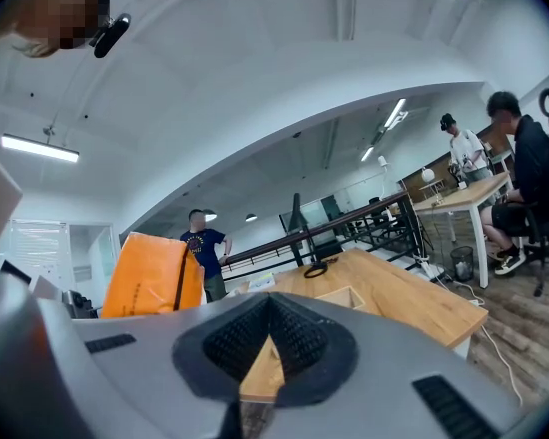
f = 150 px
Question: From this vantage point, how far off is the surface at (x=214, y=123)? (Unit: m) No need to be exact. Tell me briefly.
Answer: 1.7m or so.

Question: What's the depth of the surface at (x=229, y=144) in this frame? (Unit: m) No need to be exact. Tell me briefly.
Answer: It's about 1.6m away.

Question: How far from the camera would you say the surface at (x=370, y=91) is? (Unit: m) No need to be exact. Tell me briefly.
Answer: 1.3m from the camera.

